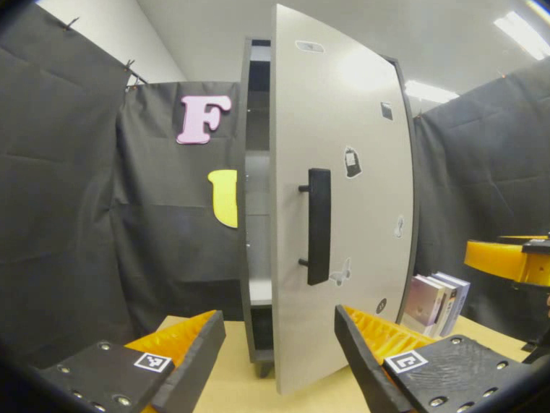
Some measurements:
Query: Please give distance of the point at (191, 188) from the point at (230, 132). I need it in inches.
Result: Around 15.0 in.
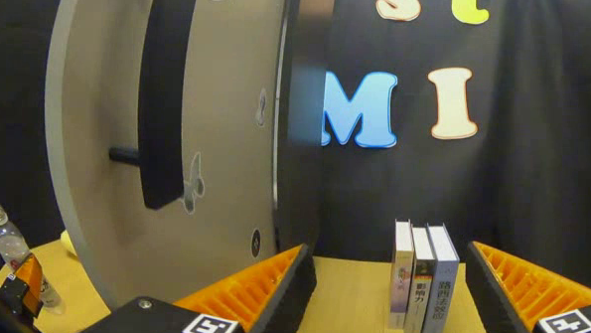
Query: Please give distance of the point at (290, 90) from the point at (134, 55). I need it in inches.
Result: Around 12.4 in.
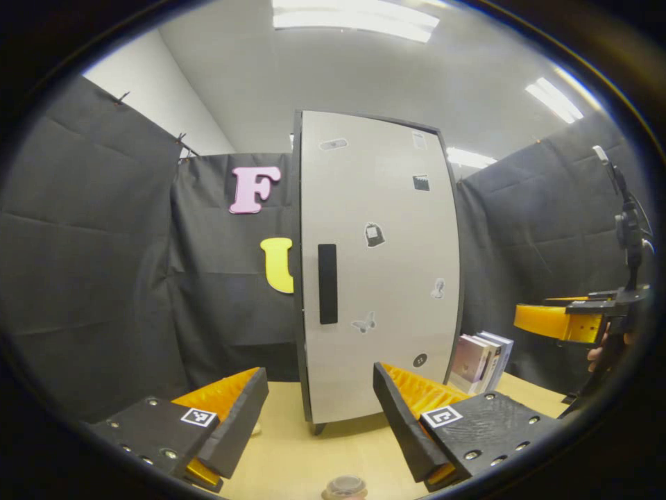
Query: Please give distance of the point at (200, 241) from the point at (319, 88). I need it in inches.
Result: Around 82.0 in.
